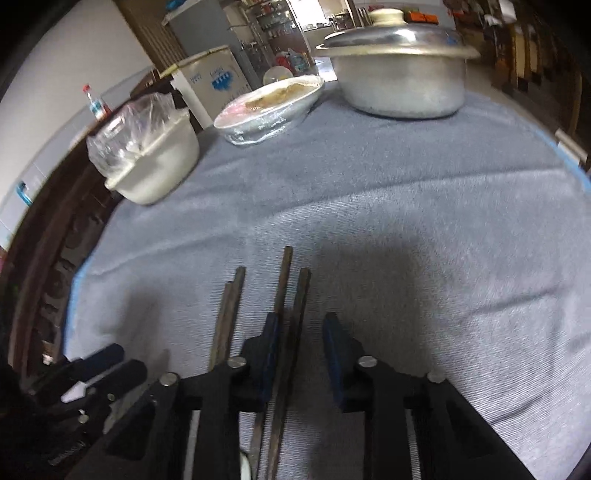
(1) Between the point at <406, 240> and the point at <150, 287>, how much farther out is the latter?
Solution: The point at <150, 287> is farther by 2.4 inches.
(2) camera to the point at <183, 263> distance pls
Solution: That's 7.8 inches.
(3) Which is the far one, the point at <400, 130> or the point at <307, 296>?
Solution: That would be the point at <400, 130>.
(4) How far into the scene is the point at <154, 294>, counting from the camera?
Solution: I'd say 7.5 inches.
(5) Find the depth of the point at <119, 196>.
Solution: Its depth is about 16.0 inches.
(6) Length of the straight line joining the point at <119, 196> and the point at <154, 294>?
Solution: That's roughly 16.2 inches.
